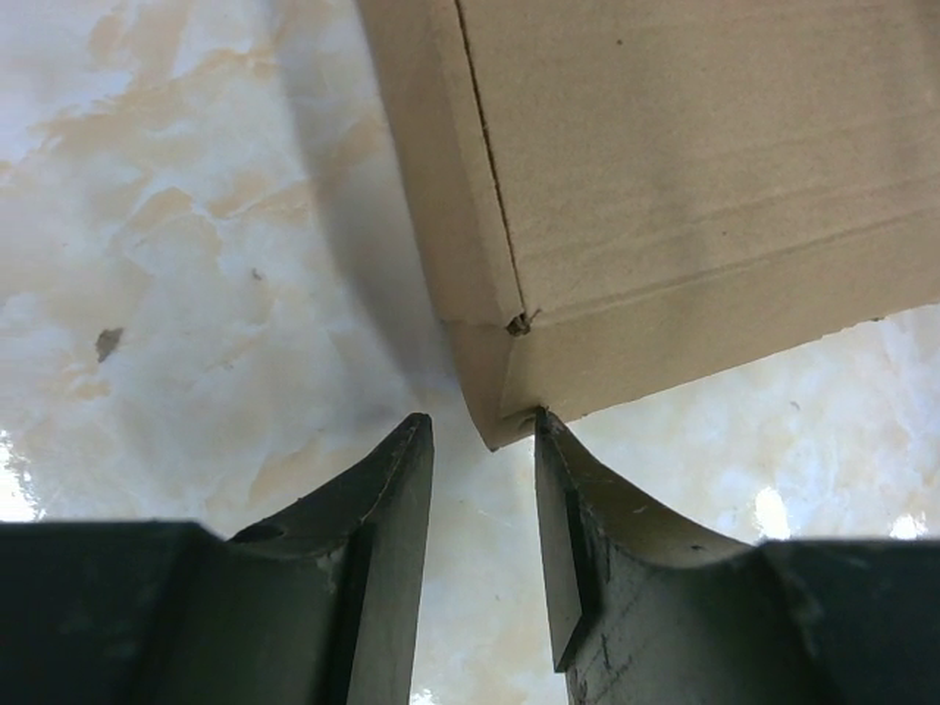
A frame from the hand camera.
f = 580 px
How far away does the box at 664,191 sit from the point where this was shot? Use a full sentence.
The depth of the box at 664,191 is 4.8 inches.

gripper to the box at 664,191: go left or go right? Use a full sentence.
Measured against the claw, the box at 664,191 lies right.

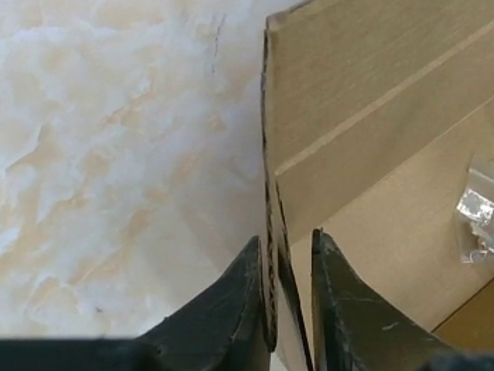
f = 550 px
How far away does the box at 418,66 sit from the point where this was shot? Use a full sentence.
The depth of the box at 418,66 is 5.1 inches.

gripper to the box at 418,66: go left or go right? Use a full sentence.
Measured against the claw, the box at 418,66 lies right.

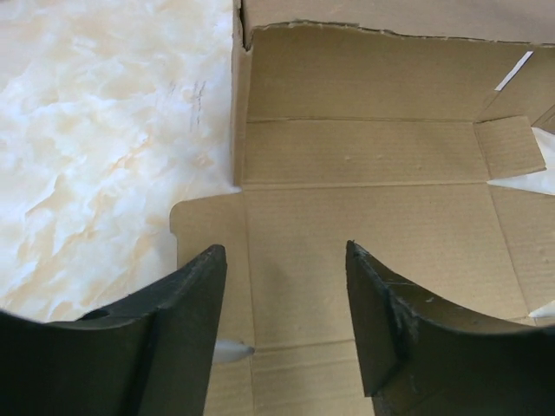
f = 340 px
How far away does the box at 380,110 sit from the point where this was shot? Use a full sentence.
The depth of the box at 380,110 is 9.1 inches.

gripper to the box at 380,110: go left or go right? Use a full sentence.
Measured against the claw, the box at 380,110 lies right.

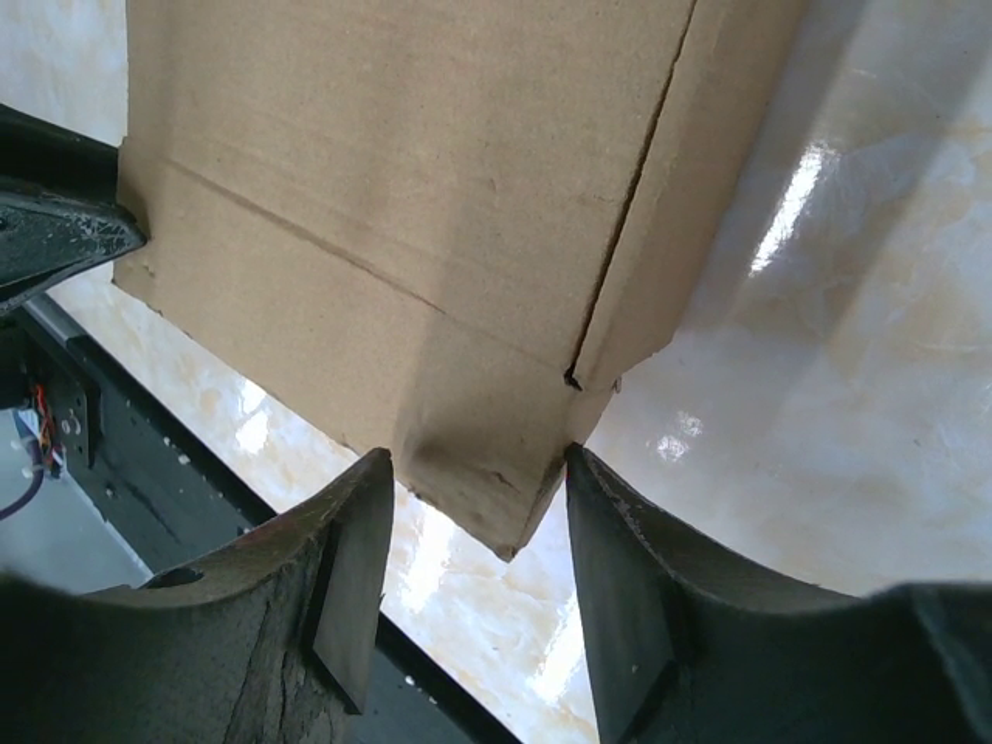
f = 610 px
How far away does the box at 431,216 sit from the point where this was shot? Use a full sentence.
The depth of the box at 431,216 is 5.2 inches.

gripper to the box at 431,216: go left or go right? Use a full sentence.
Measured against the claw, the box at 431,216 lies left.

